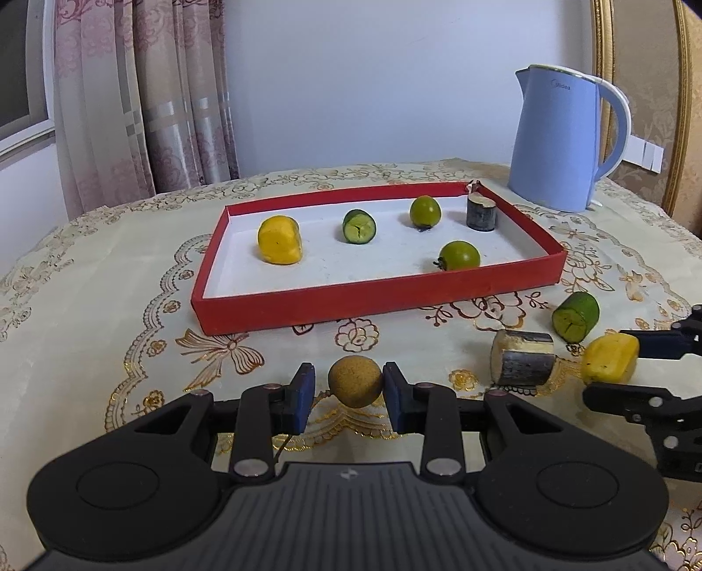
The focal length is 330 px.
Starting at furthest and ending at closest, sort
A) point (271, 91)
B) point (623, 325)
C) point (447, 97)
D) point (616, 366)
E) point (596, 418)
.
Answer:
1. point (271, 91)
2. point (447, 97)
3. point (623, 325)
4. point (596, 418)
5. point (616, 366)

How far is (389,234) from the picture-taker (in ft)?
1.132

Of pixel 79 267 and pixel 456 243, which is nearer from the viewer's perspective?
pixel 456 243

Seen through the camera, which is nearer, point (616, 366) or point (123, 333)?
point (616, 366)

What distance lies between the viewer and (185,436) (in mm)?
69

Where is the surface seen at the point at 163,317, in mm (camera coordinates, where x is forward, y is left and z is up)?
(249, 157, -22)

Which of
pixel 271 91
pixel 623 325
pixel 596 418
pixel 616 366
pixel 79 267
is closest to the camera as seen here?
pixel 616 366

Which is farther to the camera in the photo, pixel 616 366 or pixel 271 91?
pixel 271 91

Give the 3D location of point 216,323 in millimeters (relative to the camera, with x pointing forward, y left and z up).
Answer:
(220, 93, -22)

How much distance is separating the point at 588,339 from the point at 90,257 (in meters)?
0.570

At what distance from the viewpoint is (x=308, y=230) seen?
35.6 cm

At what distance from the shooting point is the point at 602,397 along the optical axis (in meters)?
0.130

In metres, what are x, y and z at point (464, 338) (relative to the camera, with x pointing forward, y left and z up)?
(0.222, -0.082, -0.033)

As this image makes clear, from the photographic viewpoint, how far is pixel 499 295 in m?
0.258

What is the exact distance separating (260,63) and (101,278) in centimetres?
106.7

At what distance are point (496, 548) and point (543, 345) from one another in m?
0.163

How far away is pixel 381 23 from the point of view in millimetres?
825

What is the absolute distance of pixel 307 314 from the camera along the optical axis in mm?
230

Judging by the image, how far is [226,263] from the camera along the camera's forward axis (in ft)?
1.014

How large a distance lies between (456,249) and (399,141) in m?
0.967

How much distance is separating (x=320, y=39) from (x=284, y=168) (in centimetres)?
53.0

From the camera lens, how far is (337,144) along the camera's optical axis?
112.5cm

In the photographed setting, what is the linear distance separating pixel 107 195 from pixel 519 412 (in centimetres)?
89.1
